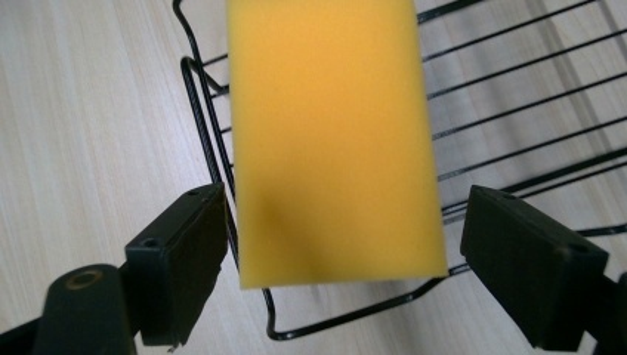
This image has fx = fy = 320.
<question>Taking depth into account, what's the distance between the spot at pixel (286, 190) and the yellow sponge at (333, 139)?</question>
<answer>2.2 centimetres</answer>
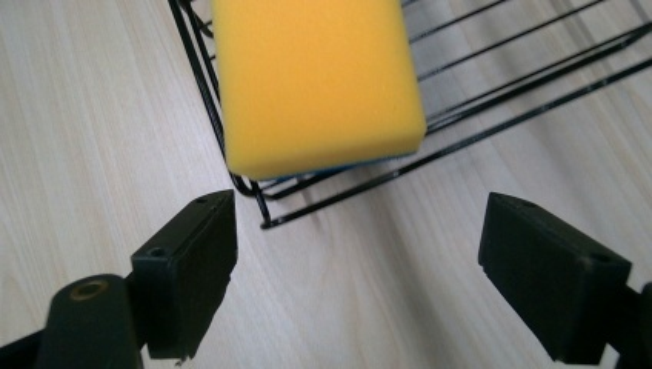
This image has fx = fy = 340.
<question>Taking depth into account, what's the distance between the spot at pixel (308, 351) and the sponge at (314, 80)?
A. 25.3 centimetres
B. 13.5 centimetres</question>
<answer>B</answer>
